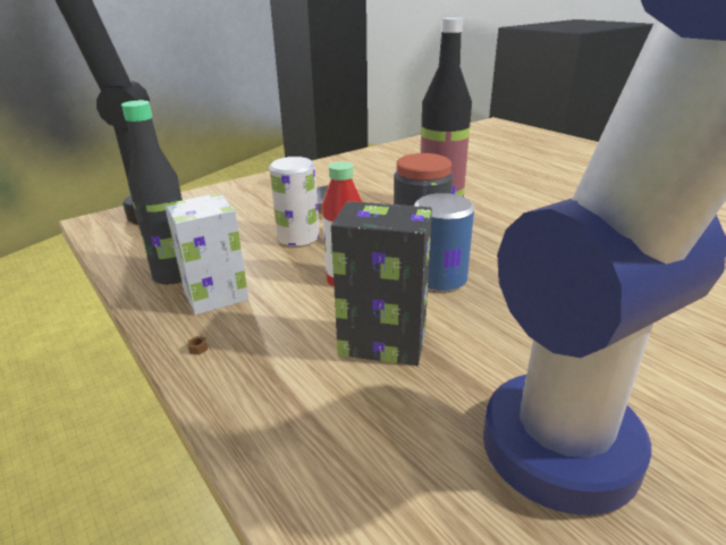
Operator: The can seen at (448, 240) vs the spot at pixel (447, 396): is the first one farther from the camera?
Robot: yep
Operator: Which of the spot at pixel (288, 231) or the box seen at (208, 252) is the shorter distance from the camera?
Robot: box seen at (208, 252)
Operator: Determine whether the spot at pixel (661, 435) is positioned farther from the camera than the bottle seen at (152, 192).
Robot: nope
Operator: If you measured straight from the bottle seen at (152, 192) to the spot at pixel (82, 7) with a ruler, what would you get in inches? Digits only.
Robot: 12.3
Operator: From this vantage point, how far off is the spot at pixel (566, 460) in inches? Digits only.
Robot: 15.5
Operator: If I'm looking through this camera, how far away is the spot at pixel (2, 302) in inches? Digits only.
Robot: 86.3
